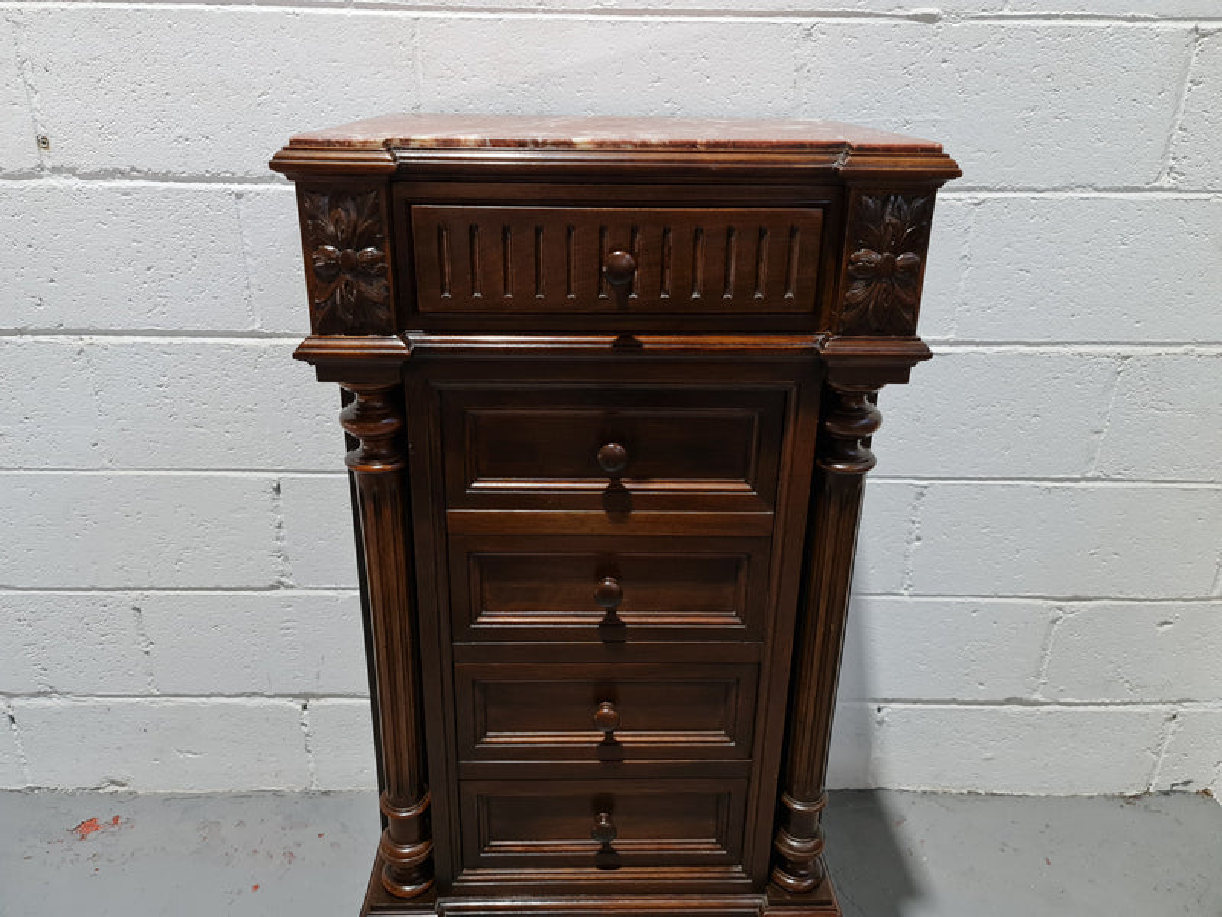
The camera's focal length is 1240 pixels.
Q1. How long is the turned wooden column at (394, 630) physically? Reply in plain English.
A1. Maybe 50.9 cm.

Q2. how big is the drawer panel at (585, 248) lengthwise
Reply in plain English.
A2. I'd say 35.6 cm.

Q3. Quick question, how long is the lower drawer at (604, 711)? Reply in plain English.
A3. Probably 30.9 cm.

Q4. What's the depth to the turned wooden column at (394, 630)? Reply in plain English.
A4. I'd estimate 122.7 cm.

Q5. What's the actual width across the carved floral rosette at (347, 260)? Reply in plain English.
A5. Approximately 7.0 cm.

